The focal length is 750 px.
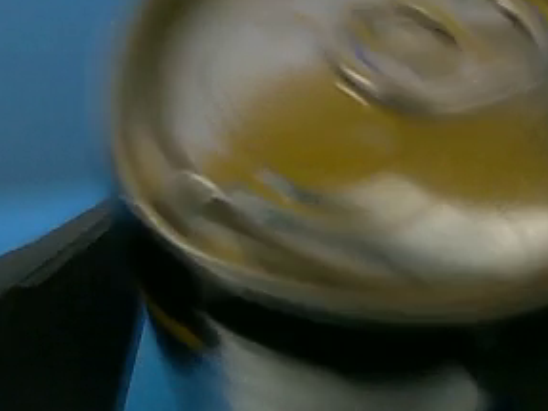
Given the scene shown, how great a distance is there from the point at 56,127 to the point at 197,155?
14.0cm

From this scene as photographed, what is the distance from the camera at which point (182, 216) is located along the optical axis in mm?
101

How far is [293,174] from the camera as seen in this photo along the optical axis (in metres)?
0.10

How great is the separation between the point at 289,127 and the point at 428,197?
2.2cm

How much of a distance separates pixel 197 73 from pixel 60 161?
128 millimetres

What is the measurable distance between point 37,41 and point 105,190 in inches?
2.36

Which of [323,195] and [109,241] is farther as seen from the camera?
[109,241]

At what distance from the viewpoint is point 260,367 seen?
11.0cm

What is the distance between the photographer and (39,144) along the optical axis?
0.23 metres

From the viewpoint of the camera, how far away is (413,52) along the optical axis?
0.11 m

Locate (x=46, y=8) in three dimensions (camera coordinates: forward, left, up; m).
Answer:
(0.252, 0.076, 0.066)

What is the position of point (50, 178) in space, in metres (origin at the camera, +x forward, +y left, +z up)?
(0.225, 0.064, 0.008)

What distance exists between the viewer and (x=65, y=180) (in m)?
0.23

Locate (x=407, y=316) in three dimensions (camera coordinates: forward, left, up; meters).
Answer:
(0.095, -0.017, -0.014)

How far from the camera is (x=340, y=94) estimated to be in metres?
0.11

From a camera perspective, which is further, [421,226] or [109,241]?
[109,241]

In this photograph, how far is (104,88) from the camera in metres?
0.24

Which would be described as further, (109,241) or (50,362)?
(109,241)

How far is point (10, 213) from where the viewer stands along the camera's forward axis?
0.22 metres

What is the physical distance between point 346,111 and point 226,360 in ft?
0.13

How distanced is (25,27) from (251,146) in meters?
0.17
